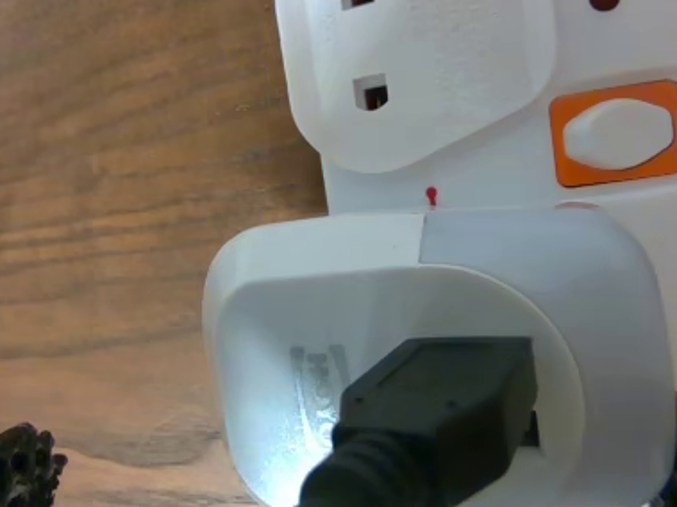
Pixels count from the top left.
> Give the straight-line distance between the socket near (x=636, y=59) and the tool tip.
~8.3 cm.
